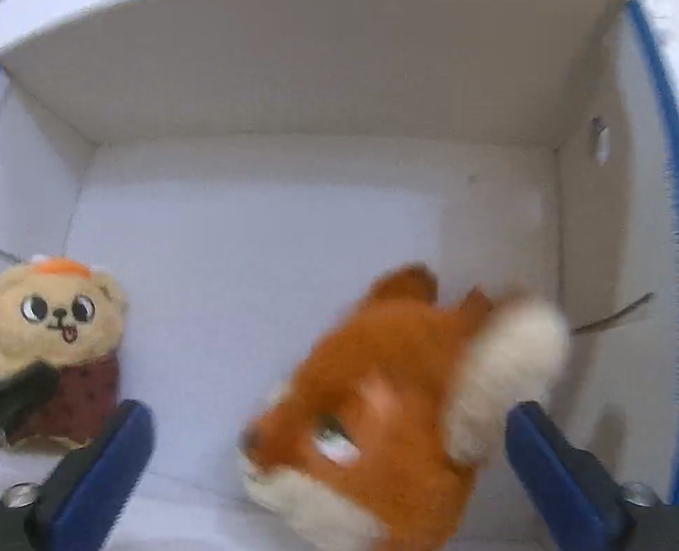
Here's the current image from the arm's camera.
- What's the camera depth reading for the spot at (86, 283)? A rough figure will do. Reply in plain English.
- 201 millimetres from the camera.
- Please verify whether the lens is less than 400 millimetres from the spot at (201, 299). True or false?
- True
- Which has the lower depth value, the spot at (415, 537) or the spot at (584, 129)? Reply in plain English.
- Going with the spot at (415, 537).
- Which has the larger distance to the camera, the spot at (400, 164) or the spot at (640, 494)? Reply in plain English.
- That's the spot at (400, 164).
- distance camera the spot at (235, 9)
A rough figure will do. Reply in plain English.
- The camera is 139 millimetres from the spot at (235, 9).
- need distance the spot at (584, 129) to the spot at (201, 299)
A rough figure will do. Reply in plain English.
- ~209 millimetres
